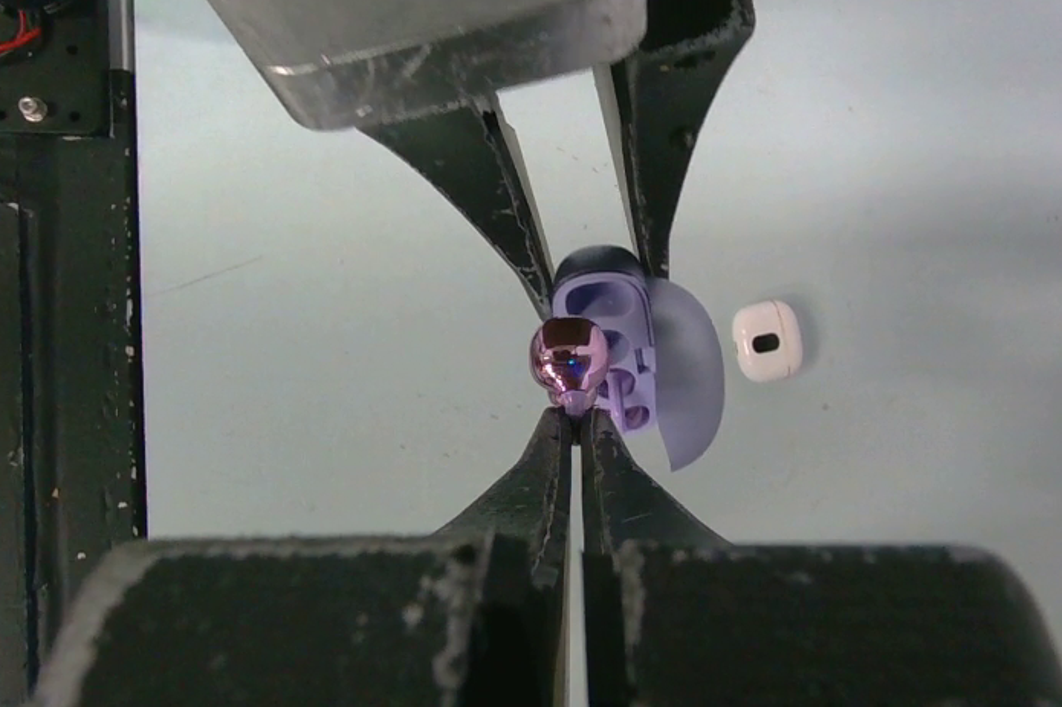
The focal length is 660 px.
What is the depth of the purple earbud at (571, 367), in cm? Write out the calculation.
Real size ≈ 1.7 cm
Edge pixels: (531, 367), (608, 367)
Apparent size = 608 - 531 = 77 px
Distance = focal length · real size / apparent size = 660 · 1.7 / 77 = 14.6 cm
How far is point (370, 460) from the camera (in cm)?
42.8
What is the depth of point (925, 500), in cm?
48.4
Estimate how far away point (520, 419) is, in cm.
44.2
